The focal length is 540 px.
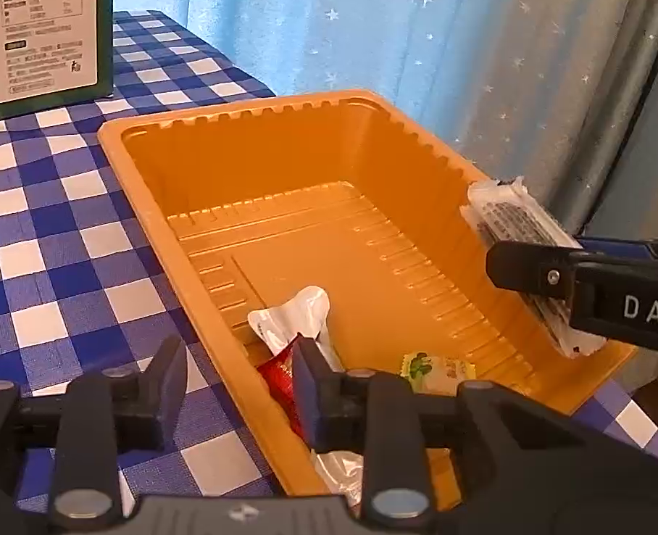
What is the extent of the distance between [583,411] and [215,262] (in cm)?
24.1

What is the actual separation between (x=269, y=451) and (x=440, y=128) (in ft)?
3.322

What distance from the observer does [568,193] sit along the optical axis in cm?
117.1

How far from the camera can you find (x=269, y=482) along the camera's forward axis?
226 mm

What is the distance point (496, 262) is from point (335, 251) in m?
0.158

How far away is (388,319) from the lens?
31.9 cm

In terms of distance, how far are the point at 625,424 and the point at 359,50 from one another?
71.0 cm

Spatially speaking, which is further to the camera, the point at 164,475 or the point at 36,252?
the point at 36,252

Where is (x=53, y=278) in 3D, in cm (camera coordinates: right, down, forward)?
(-15.5, 0.9, 27.8)

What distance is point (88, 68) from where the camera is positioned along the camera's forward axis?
0.403 metres

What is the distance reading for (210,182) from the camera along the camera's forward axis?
1.125 ft

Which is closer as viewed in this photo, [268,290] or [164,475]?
[164,475]

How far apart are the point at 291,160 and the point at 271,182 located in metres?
0.021

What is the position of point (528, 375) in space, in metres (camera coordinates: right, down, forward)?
(0.120, 0.065, 0.303)

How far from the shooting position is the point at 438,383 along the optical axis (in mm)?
272

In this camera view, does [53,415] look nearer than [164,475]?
Yes

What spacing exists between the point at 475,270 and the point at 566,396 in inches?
4.88

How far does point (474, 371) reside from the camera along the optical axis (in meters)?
0.293

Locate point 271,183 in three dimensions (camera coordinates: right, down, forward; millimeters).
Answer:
(-40, -59, 373)

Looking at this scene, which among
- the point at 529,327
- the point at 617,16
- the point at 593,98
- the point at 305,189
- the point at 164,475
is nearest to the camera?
the point at 164,475

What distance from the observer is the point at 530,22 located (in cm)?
94.5

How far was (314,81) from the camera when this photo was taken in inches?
33.59

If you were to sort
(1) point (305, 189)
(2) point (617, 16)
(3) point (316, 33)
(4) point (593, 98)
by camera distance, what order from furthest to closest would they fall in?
(4) point (593, 98) > (2) point (617, 16) > (3) point (316, 33) > (1) point (305, 189)
